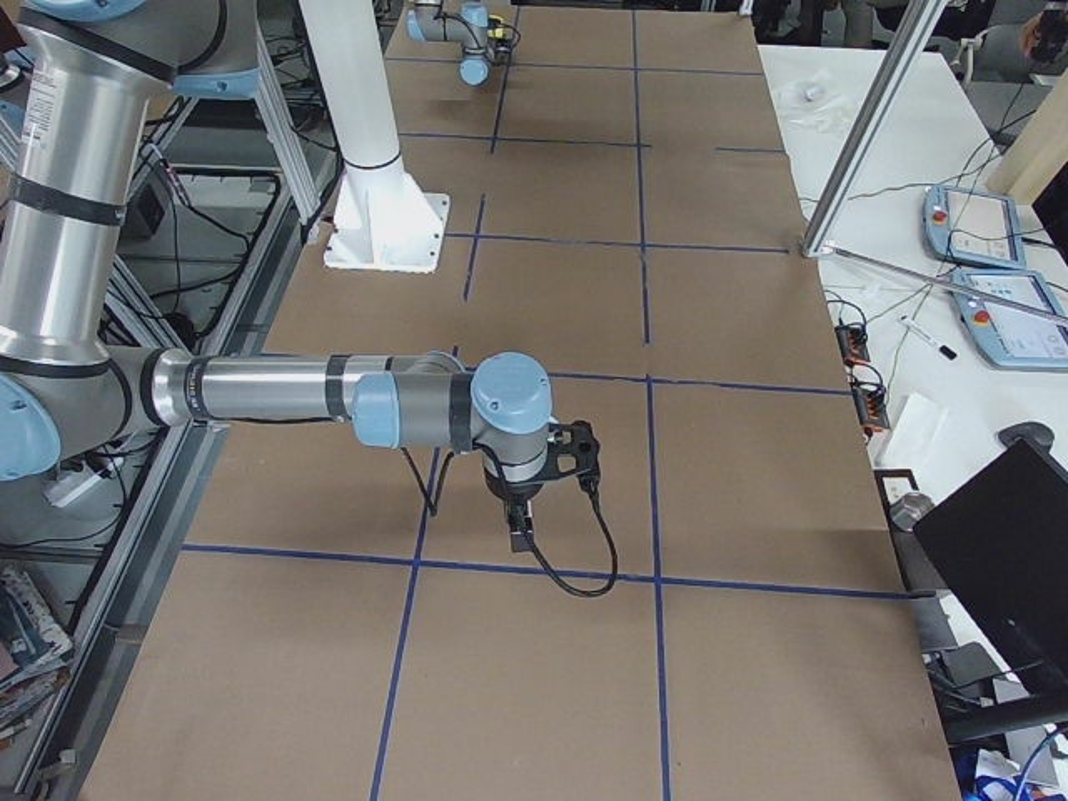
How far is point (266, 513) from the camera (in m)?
1.073
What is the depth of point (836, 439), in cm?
115.8
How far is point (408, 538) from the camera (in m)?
1.047
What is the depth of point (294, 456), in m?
1.139
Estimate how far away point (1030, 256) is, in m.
1.598
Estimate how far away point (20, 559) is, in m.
1.766
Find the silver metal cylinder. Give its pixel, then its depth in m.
(905, 513), 1.080 m
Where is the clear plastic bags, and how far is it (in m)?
(811, 105), 1.953 m
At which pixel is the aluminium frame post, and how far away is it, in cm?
(915, 27), 101.6 cm
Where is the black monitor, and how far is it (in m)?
(1002, 536), 0.823 m
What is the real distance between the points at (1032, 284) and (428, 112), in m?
1.642
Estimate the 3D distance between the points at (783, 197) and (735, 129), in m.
0.309
